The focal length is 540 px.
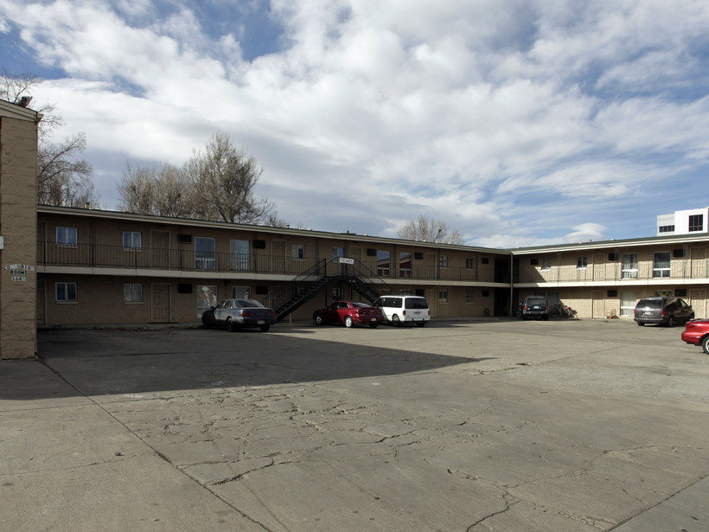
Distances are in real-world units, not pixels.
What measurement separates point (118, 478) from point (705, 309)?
3559 centimetres

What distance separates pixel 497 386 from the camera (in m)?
9.87

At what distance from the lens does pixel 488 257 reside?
4175cm

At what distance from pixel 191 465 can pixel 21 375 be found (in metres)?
7.23

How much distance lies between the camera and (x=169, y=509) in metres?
4.13

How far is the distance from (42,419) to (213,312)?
17.4 meters

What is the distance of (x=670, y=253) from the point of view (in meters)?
33.1

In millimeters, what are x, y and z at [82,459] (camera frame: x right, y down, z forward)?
(-2613, 1864, 5282)

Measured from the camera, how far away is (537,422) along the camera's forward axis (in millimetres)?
7125

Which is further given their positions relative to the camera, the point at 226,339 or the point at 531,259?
the point at 531,259

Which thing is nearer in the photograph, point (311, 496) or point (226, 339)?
point (311, 496)

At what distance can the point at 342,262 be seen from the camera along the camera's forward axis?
31.6 metres

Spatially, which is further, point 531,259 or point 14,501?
point 531,259

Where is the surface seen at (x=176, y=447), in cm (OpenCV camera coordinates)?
(-187, 191, 575)

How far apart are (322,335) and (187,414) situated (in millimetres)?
14163

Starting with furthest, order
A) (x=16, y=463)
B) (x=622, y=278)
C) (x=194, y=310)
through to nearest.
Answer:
(x=622, y=278) > (x=194, y=310) > (x=16, y=463)

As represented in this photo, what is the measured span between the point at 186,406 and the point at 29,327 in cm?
751

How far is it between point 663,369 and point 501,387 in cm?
541

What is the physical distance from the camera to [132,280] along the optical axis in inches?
1029

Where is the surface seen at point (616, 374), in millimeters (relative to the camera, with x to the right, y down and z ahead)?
(5768, 2380, 11676)

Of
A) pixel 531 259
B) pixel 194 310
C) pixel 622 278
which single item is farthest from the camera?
pixel 531 259

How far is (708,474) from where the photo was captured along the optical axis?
17.0 ft

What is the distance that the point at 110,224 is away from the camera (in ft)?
83.4
